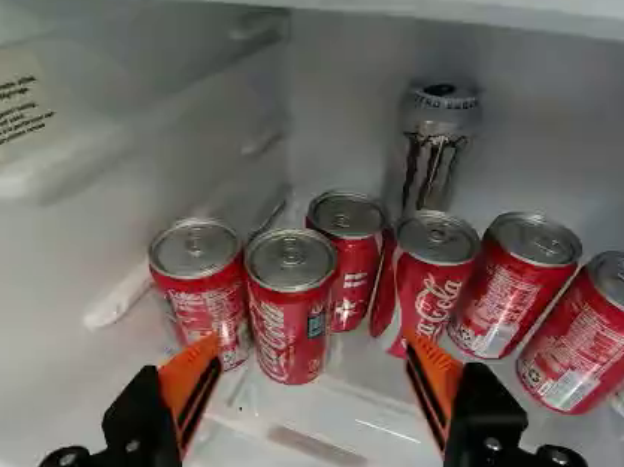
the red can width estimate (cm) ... 4.6
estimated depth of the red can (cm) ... 20.0
